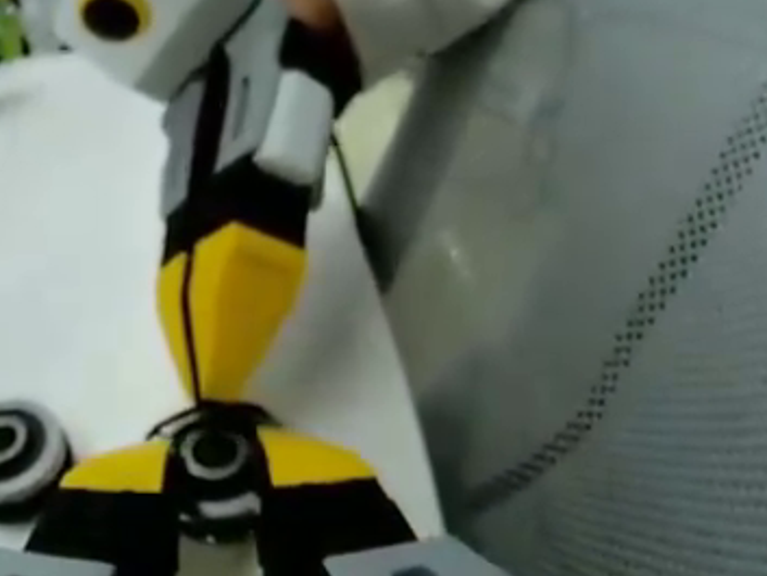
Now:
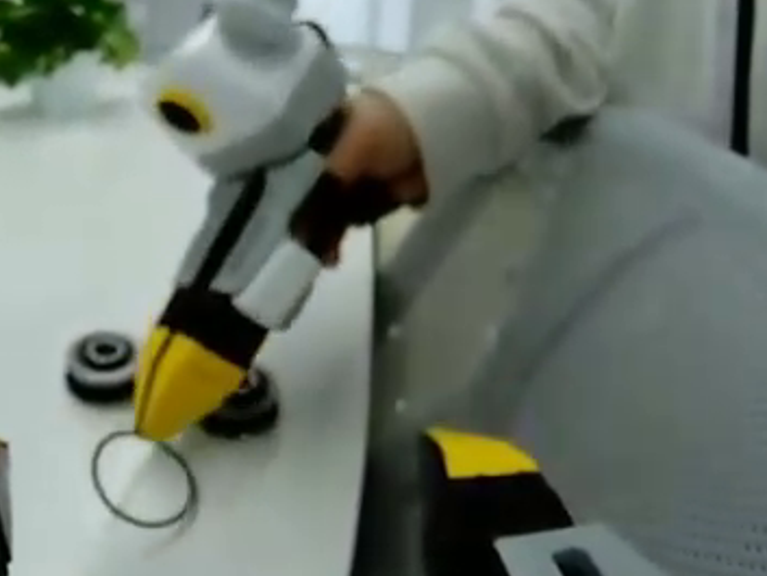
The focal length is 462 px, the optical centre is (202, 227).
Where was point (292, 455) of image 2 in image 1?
hidden
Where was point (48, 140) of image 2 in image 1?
out of view
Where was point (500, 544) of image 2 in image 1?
on the gripper
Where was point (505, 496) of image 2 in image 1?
on the gripper
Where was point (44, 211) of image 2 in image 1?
out of view
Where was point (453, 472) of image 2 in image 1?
on the gripper
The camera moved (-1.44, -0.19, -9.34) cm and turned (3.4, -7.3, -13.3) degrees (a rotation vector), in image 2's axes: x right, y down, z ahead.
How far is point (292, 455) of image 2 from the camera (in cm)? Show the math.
Same point in image 1: hidden, so can't triangulate
Depth by eye ~ 19.5 cm
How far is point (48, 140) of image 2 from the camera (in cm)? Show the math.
Same point in image 1: out of view, so can't triangulate
Depth by eye ~ 69.4 cm
